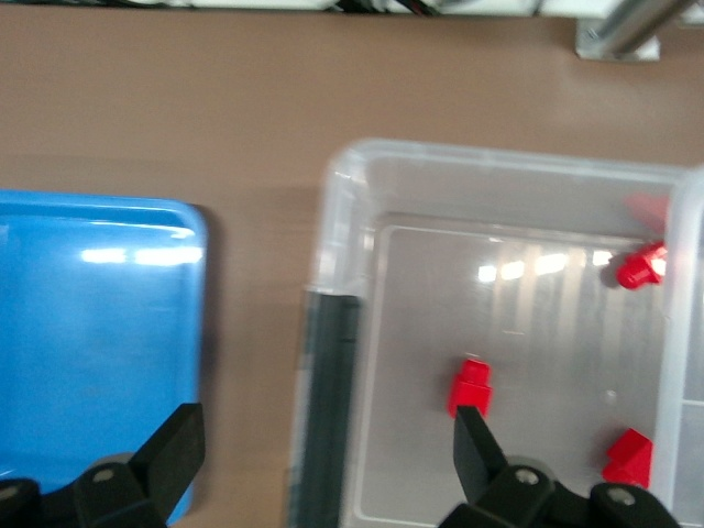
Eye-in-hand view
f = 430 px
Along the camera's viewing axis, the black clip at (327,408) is 0.27 metres out.
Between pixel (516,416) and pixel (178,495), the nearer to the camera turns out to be pixel (178,495).
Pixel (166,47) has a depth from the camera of 0.45 metres.
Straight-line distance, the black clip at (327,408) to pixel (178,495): 0.15 metres.
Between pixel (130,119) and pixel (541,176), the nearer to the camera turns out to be pixel (541,176).
